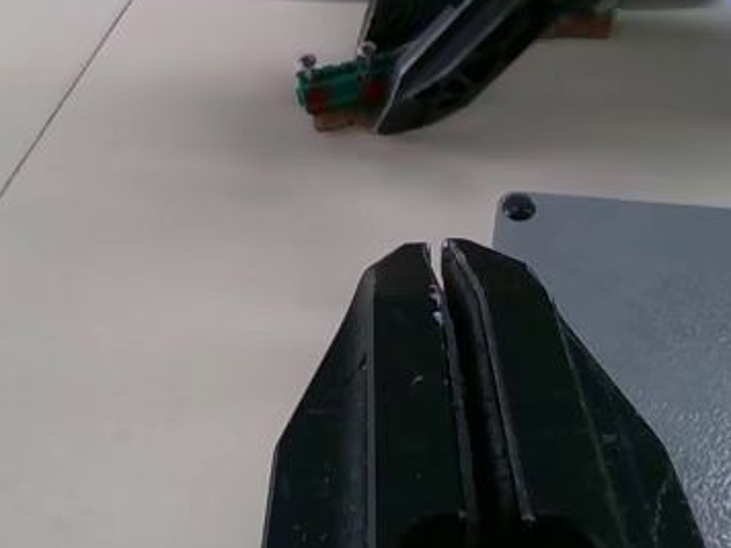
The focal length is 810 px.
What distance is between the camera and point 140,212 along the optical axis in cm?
27.4

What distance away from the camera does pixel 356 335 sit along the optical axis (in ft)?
0.252

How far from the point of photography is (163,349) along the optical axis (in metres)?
0.244

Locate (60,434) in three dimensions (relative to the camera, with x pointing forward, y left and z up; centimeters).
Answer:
(23.3, 8.7, -4.5)

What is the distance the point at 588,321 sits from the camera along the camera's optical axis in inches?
6.38

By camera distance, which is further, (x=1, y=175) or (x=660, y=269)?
(x=1, y=175)

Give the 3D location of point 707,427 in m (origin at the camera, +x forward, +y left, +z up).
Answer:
(0.148, -0.062, -0.028)

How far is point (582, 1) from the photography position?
0.770 ft

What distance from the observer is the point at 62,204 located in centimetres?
28.2

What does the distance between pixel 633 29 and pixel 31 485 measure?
0.245 metres

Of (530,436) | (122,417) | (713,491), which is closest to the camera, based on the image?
(530,436)

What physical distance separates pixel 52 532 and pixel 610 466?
19.2 centimetres

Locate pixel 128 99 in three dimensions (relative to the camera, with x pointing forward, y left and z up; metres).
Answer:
(0.306, 0.092, 0.067)

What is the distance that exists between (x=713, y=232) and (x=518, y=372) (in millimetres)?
118

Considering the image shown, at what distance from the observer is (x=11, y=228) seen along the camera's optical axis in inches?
10.98

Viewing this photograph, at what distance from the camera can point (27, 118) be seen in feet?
1.013

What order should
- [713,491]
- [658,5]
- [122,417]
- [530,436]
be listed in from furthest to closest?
[658,5]
[122,417]
[713,491]
[530,436]

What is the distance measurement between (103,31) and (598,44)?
0.200 meters

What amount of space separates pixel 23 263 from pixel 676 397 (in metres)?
0.211

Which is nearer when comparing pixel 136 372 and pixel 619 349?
pixel 619 349

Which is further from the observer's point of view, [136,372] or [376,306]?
[136,372]

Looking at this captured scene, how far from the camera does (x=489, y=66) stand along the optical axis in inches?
9.97

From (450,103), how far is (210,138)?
8.7 centimetres
